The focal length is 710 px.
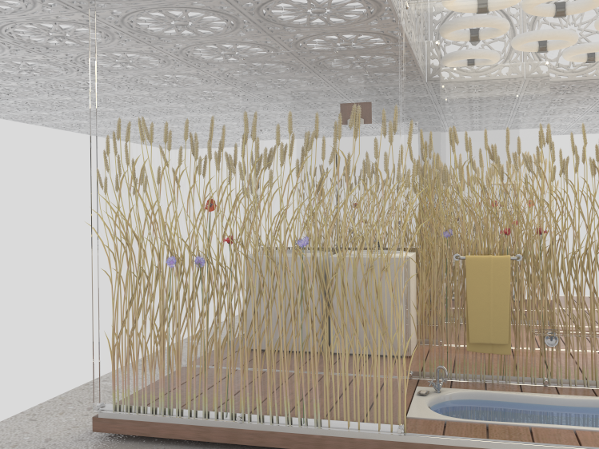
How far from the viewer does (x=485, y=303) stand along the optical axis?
4724 millimetres

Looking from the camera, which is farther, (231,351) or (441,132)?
(441,132)

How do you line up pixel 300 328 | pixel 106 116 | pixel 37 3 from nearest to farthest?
pixel 300 328
pixel 106 116
pixel 37 3

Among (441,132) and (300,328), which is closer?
(300,328)

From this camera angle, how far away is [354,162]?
373 centimetres

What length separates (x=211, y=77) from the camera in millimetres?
3913

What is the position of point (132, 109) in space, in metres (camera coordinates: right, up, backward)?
(-0.96, 0.66, -4.04)

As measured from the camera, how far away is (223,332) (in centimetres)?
393

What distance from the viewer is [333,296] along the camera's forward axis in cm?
378

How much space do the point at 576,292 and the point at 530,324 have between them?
35 centimetres

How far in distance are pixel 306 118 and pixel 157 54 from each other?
960 millimetres

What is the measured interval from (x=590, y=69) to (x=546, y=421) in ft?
7.30

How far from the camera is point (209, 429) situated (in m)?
3.99

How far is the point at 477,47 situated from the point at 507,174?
88 centimetres

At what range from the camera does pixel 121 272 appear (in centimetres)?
408

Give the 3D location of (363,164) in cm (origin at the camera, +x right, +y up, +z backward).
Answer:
(33, 32, -372)

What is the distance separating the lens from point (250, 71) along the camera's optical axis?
3858 millimetres

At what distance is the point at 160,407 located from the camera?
404cm

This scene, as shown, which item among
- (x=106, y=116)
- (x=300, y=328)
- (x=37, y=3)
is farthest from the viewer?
(x=37, y=3)

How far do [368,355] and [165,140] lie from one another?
64.2 inches

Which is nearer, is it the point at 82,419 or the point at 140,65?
the point at 140,65

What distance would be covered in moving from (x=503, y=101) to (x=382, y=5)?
4.74 ft

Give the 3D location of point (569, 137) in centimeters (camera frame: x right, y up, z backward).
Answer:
(175, 57, -465)
